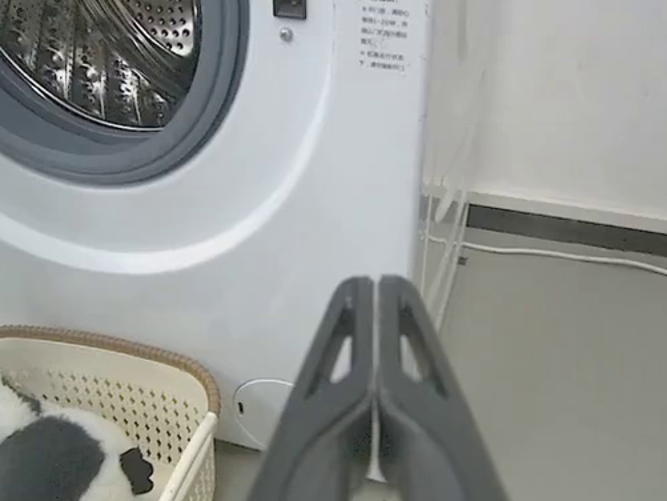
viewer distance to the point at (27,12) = 0.63 meters
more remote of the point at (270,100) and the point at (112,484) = The point at (112,484)
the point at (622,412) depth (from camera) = 0.76 meters
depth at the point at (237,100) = 0.48 meters
